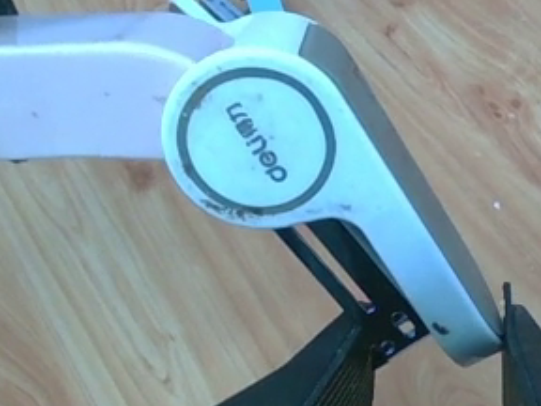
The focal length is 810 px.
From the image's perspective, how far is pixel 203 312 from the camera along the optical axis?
34.9 cm

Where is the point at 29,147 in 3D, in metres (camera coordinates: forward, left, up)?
(0.119, 0.031, 0.007)

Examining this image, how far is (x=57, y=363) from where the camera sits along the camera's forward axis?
350mm

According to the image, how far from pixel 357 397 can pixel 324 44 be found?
0.052 m

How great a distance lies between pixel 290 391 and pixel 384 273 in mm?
35

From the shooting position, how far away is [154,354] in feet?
1.129

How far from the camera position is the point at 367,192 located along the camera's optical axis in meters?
0.113

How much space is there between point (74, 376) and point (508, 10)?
269 millimetres

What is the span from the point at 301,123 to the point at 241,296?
0.807 ft

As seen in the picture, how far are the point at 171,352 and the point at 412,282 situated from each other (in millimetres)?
236

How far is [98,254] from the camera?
14.70 inches

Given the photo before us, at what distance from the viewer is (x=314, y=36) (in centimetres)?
11.3

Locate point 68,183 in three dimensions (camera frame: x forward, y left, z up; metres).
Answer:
(0.396, 0.087, 0.009)

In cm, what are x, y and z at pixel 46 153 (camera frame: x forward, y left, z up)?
(11.9, 2.9, 0.7)

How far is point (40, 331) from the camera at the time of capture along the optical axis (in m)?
0.359

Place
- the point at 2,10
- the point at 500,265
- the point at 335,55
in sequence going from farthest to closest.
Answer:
the point at 500,265 → the point at 2,10 → the point at 335,55

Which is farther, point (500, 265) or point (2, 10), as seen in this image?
point (500, 265)

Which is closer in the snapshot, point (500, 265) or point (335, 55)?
point (335, 55)

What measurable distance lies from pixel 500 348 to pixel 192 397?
221mm

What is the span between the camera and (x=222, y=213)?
0.116 m

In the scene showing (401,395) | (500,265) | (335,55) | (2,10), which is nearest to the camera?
(335,55)

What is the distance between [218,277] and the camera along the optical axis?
0.357 meters
